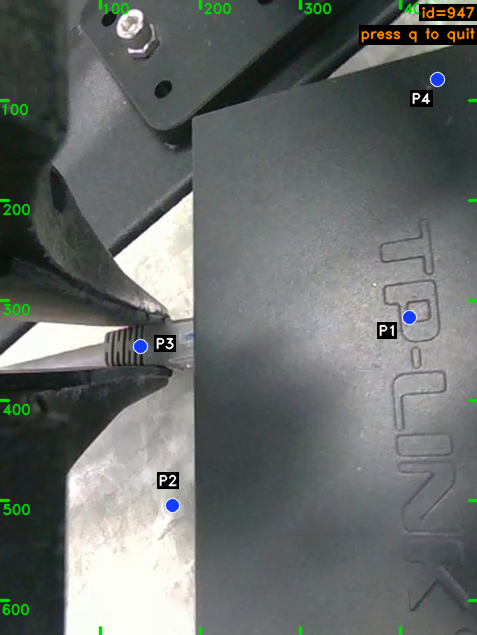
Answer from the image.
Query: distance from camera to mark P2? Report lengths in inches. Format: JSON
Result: {"result_in": 5.6}
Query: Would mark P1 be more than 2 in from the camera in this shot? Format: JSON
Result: {"result": true}
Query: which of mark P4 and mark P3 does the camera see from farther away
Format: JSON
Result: {"result": "mark P3"}
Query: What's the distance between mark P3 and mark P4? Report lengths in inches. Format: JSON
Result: {"result_in": 3.8}
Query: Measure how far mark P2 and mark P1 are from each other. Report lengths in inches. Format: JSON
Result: {"result_in": 3.2}
